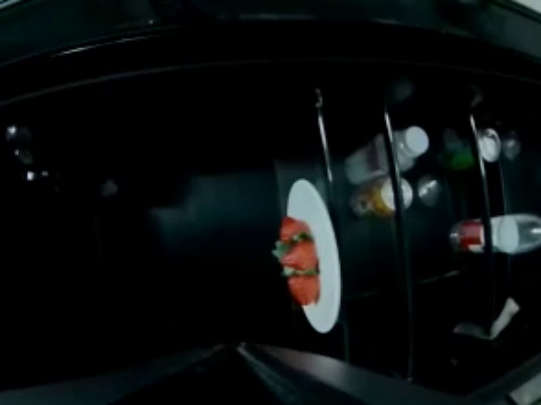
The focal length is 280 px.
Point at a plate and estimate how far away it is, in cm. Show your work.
Location: (306, 205)
Opposite edges: (304, 181), (329, 330)
Apparent size = sqrt((329 - 304)^2 + (330 - 181)^2) = 151 px
Actual size ≈ 15.3 cm
Distance = focal length * actual size / apparent size = 280 * 15.3 / 151 = 28.4 cm
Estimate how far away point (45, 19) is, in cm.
14.0
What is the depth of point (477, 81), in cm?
23.9
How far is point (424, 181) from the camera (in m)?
0.43
